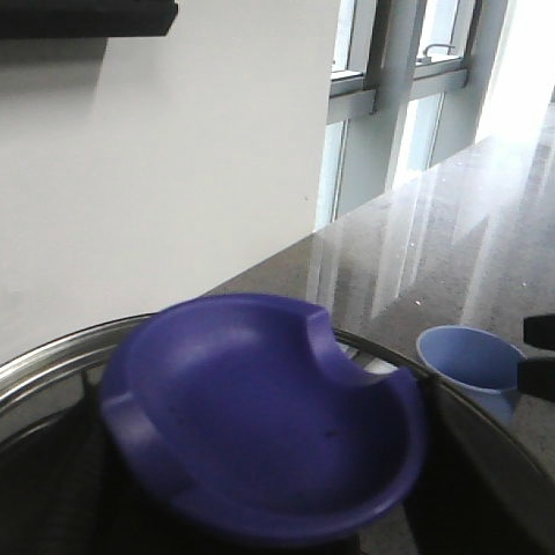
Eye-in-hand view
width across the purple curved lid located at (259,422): 2.1 in
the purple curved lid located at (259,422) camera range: 3.9 in
